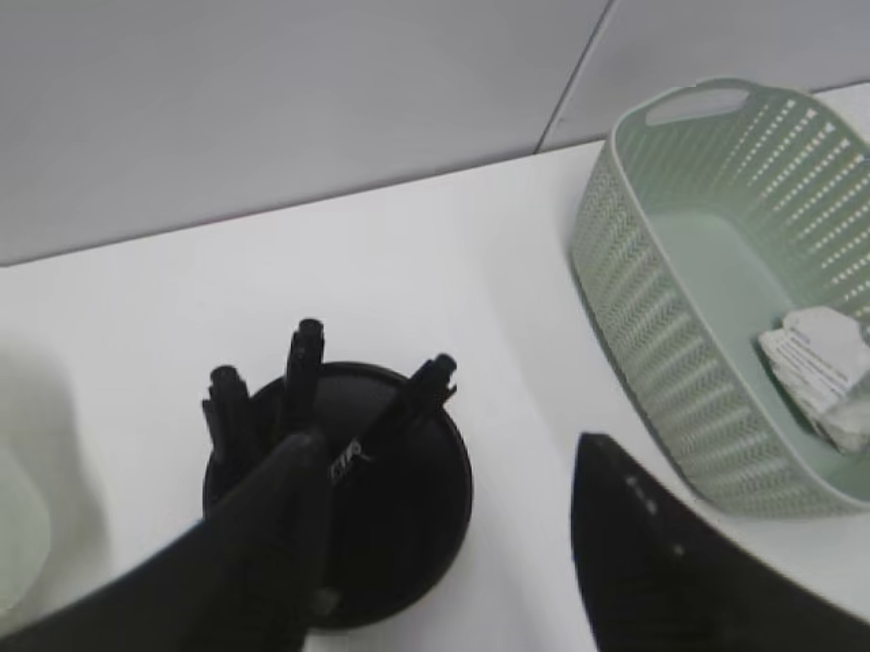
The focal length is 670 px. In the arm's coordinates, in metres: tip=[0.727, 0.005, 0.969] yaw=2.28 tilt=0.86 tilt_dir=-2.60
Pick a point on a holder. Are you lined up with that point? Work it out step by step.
Holder: pixel (401, 510)
Where the gripper would land if lowered straight down: (356, 585)
Gap right in the image ≈ 0.008 m
Gap up in the image ≈ 0.019 m
Image right, in the arm's axes = (cos(yaw), sin(yaw)) = (cos(2.28), sin(2.28)) = (-0.651, 0.759)
Image up, in the arm's axes = (-sin(yaw), cos(yaw)) = (-0.759, -0.651)
Move = gap right * image right + gap up * image up = 0.008 * (-0.651, 0.759) + 0.019 * (-0.759, -0.651) = (-0.020, -0.006) m
New position = tip + move = (0.727, 0.005) + (-0.020, -0.006) = (0.707, -0.001) m
Length of the move = sqrt((-0.020)^2 + (-0.006)^2) = 0.021 m
Lined up (within 0.02 m)? 0.021 >= 0.02, so no
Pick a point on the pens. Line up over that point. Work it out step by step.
Pens: pixel (301, 355)
Where the gripper would land if lowered straight down: (356, 585)
Gap right in the image ≈ -0.031 m
Gap up in the image ≈ 0.058 m
Image right, in the arm's axes = (cos(yaw), sin(yaw)) = (cos(2.28), sin(2.28)) = (-0.651, 0.759)
Image up, in the arm's axes = (-sin(yaw), cos(yaw)) = (-0.759, -0.651)
Move = gap right * image right + gap up * image up = -0.031 * (-0.651, 0.759) + 0.058 * (-0.759, -0.651) = (-0.024, -0.061) m
New position = tip + move = (0.727, 0.005) + (-0.024, -0.061) = (0.703, -0.056) m
Length of the move = sqrt((-0.024)^2 + (-0.061)^2) = 0.066 m
Already lined up (within 0.02 m)? 0.066 >= 0.02, so no
